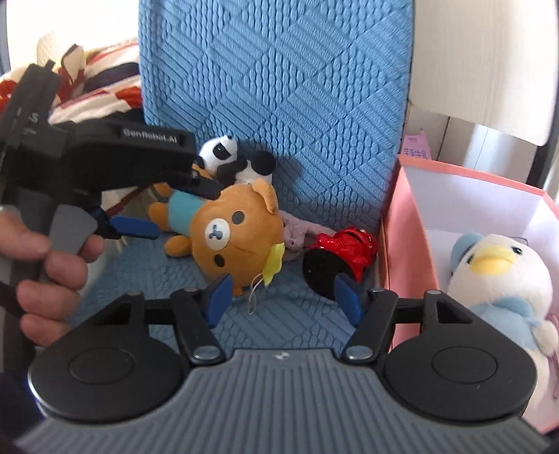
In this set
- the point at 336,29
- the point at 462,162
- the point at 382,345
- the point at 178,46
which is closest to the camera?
the point at 382,345

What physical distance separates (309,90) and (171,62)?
19.0cm

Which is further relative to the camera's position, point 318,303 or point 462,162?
point 462,162

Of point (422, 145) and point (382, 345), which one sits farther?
point (422, 145)

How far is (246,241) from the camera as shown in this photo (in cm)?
23.8

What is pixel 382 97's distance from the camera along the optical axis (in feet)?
0.717

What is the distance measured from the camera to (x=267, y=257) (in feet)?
0.821

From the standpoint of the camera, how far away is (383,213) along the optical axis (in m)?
0.300

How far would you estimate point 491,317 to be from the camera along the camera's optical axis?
0.503 feet

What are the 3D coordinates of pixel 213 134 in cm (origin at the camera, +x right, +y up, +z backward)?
(-9.4, 11.6, -30.7)

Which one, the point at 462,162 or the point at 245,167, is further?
the point at 462,162

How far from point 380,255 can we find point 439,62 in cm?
26.5

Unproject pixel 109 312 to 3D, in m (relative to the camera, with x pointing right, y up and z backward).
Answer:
(-0.061, -0.030, -0.070)

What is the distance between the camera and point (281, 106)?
0.264 metres

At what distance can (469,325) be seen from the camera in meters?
0.060

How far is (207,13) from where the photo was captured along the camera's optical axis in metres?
0.220

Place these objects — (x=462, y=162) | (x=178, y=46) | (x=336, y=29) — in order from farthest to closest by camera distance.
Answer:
(x=462, y=162)
(x=178, y=46)
(x=336, y=29)

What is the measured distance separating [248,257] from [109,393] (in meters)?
0.204

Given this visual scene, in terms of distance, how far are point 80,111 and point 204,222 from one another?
355 mm

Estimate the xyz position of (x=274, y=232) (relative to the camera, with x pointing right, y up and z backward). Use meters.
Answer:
(-0.012, -0.007, -0.252)

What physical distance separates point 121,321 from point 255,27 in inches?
11.25

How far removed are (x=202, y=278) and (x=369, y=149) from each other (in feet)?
0.791

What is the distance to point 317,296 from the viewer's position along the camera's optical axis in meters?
0.274
